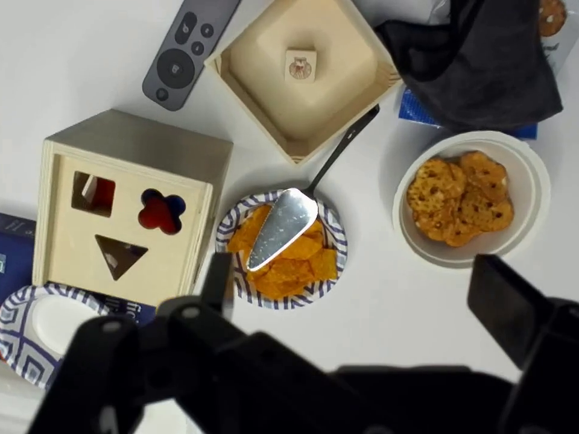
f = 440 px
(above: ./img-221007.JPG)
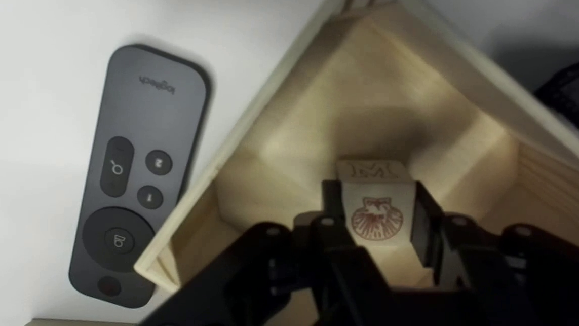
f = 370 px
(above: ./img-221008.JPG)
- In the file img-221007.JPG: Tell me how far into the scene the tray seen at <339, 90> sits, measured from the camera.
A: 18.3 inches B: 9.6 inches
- A
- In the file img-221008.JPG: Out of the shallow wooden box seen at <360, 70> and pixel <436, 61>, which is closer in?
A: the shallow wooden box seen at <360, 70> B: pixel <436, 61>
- B
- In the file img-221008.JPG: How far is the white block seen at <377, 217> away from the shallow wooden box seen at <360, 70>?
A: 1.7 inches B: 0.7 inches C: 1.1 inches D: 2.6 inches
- D
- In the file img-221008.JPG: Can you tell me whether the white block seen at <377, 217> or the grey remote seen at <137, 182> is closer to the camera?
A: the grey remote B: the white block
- B
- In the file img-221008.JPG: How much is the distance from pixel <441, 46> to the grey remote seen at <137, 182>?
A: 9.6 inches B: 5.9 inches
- B
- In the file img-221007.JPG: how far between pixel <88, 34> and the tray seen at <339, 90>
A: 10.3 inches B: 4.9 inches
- A
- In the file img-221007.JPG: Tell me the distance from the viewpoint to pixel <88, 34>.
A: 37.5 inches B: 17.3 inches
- B
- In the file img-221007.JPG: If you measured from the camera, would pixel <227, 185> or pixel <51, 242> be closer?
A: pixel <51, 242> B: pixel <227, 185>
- A
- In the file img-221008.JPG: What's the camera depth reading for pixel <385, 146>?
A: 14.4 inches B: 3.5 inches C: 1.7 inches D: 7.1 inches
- D
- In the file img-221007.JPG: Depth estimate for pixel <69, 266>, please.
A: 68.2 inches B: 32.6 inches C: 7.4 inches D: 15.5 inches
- D
